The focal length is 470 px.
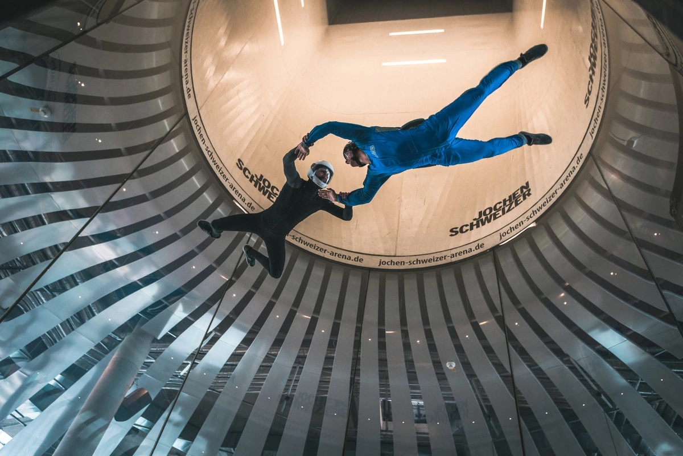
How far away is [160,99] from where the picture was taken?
409 centimetres

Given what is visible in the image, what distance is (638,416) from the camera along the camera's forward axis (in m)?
3.19

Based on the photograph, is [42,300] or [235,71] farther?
[235,71]

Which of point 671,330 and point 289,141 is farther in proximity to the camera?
point 289,141

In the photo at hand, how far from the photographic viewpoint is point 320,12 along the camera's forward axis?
543cm

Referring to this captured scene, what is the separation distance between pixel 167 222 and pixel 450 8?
3.98 meters

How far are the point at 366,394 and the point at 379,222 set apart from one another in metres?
2.05

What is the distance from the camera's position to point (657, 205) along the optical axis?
10.2 ft

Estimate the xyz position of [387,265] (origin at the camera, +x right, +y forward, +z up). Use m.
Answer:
(0.52, 5.24, -0.42)

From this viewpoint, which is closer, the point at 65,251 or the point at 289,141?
the point at 65,251

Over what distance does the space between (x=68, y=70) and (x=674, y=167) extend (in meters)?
3.91

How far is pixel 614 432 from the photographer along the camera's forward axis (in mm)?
3213

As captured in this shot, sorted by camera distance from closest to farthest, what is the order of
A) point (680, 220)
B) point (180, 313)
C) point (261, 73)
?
point (680, 220), point (180, 313), point (261, 73)

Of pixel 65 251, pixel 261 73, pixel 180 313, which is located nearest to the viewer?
pixel 65 251

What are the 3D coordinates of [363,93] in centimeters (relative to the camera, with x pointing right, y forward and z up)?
(26, 546, 158)

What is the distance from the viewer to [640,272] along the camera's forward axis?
3441 millimetres

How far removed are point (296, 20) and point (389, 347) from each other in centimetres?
360

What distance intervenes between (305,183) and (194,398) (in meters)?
1.96

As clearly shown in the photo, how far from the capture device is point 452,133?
361 cm

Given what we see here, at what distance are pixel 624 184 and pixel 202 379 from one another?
12.4ft

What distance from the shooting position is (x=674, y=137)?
2.98 metres

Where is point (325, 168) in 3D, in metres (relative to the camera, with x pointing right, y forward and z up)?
(-0.13, 3.69, 0.47)

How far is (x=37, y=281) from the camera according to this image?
300 cm
